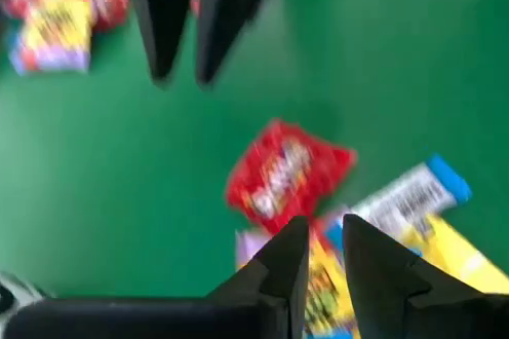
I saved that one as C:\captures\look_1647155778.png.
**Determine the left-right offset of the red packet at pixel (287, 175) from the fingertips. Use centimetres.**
left 1.8 cm

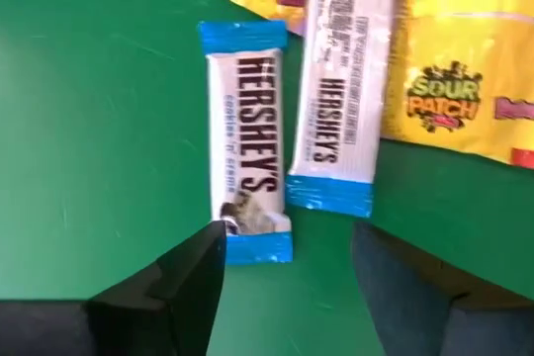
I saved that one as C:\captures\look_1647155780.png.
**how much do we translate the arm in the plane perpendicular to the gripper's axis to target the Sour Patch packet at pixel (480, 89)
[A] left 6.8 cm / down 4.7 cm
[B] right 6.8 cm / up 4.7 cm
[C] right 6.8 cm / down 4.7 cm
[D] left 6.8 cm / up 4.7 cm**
B

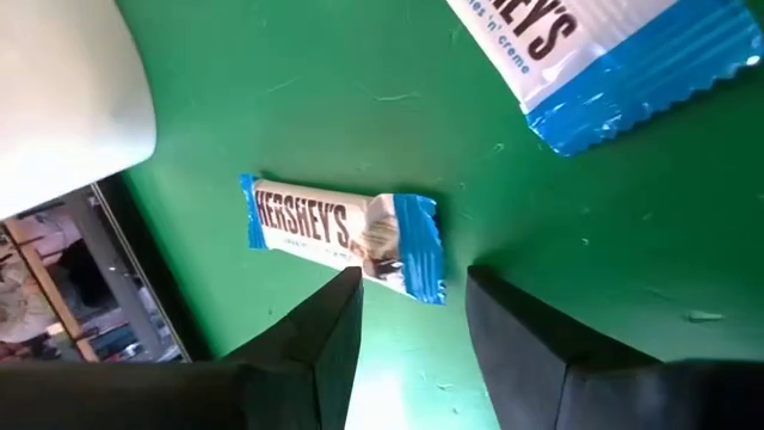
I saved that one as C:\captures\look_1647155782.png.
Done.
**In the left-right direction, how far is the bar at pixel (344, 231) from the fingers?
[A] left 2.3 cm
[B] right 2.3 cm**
A

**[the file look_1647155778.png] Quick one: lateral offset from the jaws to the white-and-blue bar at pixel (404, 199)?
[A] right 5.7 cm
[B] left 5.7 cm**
A

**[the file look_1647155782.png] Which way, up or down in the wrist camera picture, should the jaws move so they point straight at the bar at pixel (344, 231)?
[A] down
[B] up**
B

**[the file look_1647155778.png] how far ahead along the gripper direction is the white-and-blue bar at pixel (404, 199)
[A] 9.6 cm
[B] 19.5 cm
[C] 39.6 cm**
A

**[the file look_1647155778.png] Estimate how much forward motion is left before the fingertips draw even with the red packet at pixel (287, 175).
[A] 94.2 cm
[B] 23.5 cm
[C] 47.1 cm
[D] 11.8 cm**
D

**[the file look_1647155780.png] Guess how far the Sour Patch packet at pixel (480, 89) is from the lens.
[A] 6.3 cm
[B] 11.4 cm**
B

